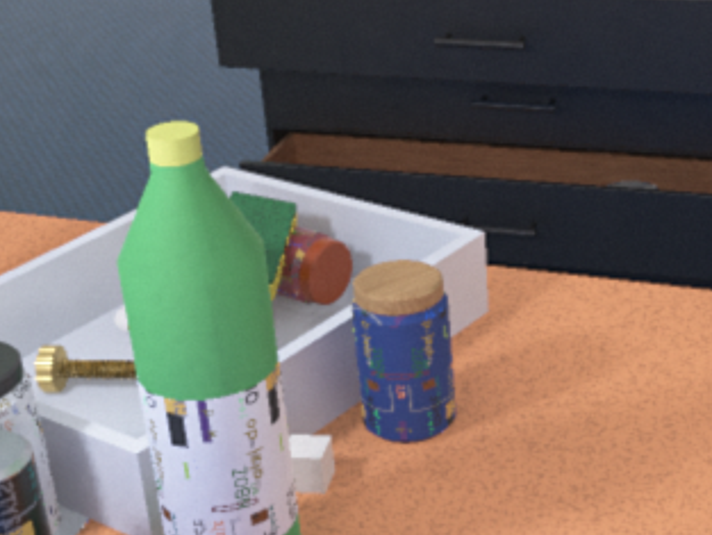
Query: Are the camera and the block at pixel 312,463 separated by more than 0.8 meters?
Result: Yep.
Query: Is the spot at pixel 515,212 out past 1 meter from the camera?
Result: Yep.
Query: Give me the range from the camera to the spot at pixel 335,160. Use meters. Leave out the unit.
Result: 2.49
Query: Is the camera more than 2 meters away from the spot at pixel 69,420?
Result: Nope.
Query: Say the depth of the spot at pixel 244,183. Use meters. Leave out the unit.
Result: 1.50
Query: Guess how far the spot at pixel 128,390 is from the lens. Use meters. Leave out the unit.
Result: 1.30
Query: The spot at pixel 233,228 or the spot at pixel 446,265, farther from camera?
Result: spot at pixel 446,265
